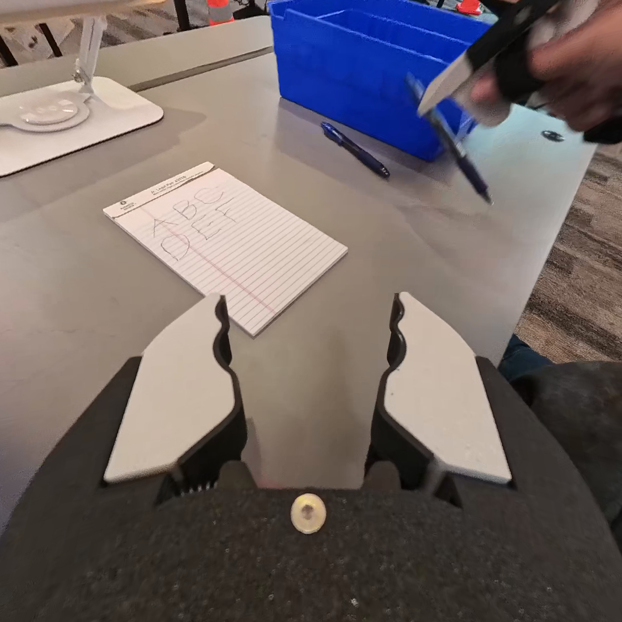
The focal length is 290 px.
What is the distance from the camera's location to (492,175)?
380 mm

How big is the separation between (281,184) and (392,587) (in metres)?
0.349

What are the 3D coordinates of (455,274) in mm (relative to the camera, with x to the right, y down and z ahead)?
(139, -36, 276)

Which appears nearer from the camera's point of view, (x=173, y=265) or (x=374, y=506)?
(x=374, y=506)

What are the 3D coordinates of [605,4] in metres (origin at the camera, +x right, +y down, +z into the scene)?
(0.181, -0.189, 0.177)

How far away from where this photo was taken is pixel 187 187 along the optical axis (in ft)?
1.021

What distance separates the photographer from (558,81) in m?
0.203

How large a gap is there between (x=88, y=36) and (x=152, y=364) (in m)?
0.463

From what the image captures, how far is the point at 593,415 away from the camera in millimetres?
276

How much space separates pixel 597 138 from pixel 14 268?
1.556ft

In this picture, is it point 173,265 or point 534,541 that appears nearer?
point 534,541

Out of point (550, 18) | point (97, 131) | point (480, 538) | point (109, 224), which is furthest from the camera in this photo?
point (97, 131)

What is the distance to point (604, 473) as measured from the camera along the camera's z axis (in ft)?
0.761

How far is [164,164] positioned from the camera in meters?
0.335

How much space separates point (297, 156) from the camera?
36.8cm

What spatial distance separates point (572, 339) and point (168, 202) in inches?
56.80

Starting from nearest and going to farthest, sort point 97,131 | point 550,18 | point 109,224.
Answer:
point 550,18 < point 109,224 < point 97,131

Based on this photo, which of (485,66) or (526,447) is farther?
(485,66)

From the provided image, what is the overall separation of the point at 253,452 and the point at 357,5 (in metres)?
0.672

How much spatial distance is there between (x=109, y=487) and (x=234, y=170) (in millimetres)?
350

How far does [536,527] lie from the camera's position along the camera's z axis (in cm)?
5.0

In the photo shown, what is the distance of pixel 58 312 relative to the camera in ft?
0.724

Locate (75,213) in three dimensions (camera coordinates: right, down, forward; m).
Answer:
(-0.228, -0.095, 0.280)
